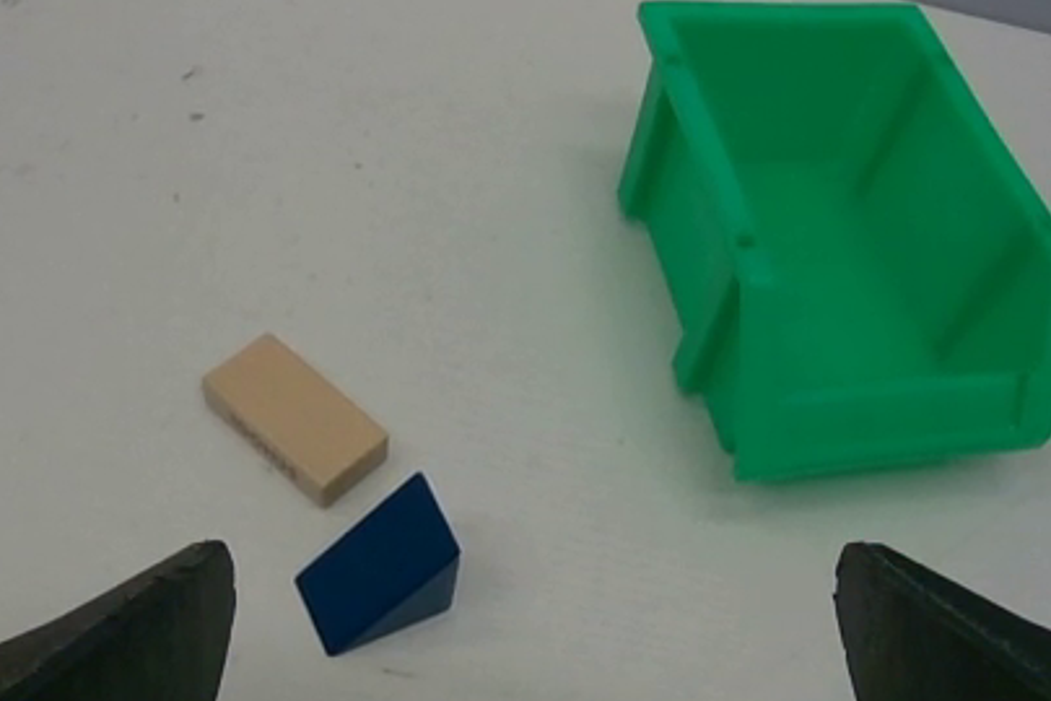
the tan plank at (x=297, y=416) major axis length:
0.06 m
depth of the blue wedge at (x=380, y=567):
0.30 m
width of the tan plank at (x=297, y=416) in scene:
0.03 m
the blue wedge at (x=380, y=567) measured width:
0.03 m
